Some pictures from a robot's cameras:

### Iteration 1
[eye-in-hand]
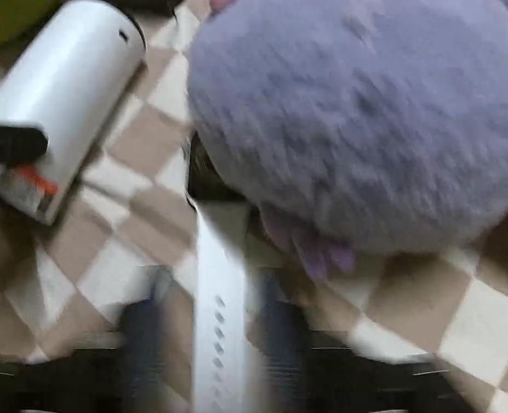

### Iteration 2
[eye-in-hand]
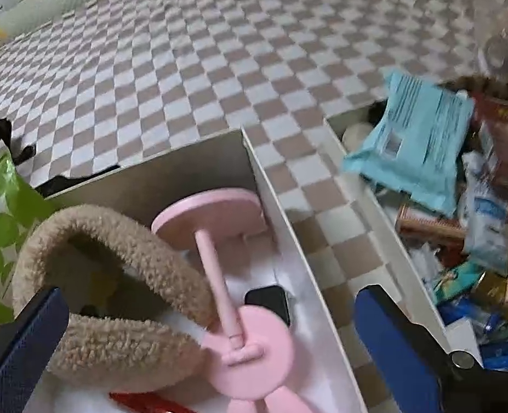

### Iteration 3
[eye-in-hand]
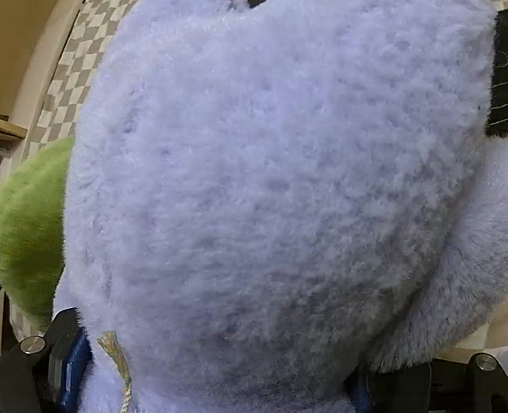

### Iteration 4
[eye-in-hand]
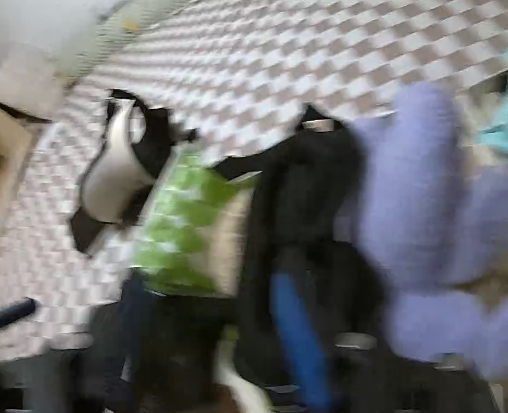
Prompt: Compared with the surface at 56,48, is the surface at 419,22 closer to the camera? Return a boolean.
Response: true

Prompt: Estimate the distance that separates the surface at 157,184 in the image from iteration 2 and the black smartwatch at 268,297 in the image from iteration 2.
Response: The distance is about 131 mm.

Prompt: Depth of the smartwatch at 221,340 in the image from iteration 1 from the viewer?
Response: It's 125 mm away.

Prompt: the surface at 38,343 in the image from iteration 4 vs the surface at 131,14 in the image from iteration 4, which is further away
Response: Looks like the surface at 131,14 in the image from iteration 4.

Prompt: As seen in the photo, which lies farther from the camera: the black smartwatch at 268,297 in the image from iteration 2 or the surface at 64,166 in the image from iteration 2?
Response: The surface at 64,166 in the image from iteration 2, it's more distant.

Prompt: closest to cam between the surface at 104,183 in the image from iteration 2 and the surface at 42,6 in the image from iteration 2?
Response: The surface at 104,183 in the image from iteration 2 is closest.

